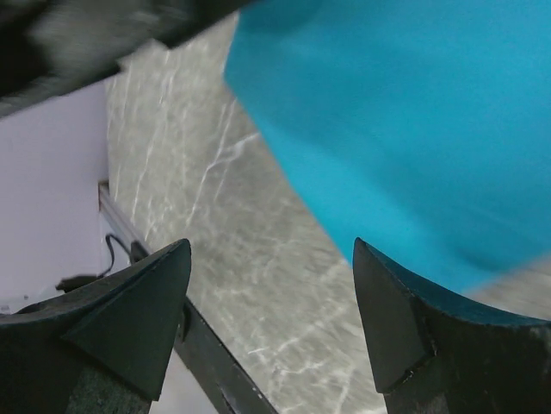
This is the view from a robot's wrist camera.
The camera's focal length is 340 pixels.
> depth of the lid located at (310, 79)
I'd need a view that shows the lid, and this one doesn't.
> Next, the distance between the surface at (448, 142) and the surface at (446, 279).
7.7 cm.
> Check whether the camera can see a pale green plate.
No.
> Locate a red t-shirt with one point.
I can't see the red t-shirt here.
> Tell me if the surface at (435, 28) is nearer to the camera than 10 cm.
No.
